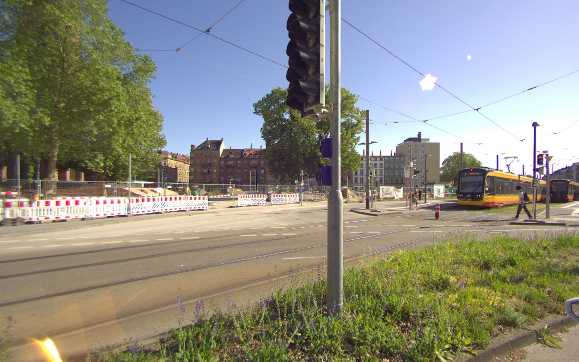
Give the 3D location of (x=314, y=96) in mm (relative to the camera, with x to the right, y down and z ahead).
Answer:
(210, -777, 2770)

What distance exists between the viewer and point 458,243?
6539mm

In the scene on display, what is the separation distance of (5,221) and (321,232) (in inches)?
534

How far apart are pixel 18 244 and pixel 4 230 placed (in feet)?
10.7

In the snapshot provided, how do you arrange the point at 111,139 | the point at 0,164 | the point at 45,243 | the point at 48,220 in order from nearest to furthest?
the point at 45,243 < the point at 48,220 < the point at 111,139 < the point at 0,164

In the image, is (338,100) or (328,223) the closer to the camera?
(338,100)

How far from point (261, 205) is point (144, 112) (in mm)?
17507

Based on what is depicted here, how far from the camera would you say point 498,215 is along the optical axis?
55.3 feet

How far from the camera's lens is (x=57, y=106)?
84.8 ft

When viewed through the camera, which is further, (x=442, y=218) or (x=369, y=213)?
(x=369, y=213)

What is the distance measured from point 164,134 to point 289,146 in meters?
19.4

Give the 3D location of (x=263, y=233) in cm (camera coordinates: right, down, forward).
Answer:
(-92, 157, 959)

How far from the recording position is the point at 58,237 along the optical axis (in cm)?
907

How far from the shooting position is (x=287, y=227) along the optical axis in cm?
1122

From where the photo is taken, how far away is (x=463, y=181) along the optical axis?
26.8 m

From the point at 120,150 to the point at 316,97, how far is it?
3533 centimetres

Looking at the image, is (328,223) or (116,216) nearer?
(328,223)

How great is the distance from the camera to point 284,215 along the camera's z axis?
52.2 ft

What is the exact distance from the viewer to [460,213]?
18265 millimetres

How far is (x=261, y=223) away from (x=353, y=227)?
373 centimetres

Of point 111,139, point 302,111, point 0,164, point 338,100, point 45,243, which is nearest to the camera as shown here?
point 338,100

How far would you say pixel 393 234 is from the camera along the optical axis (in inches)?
376

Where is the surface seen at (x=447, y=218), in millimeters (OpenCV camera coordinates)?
(7894, 1728, 15099)
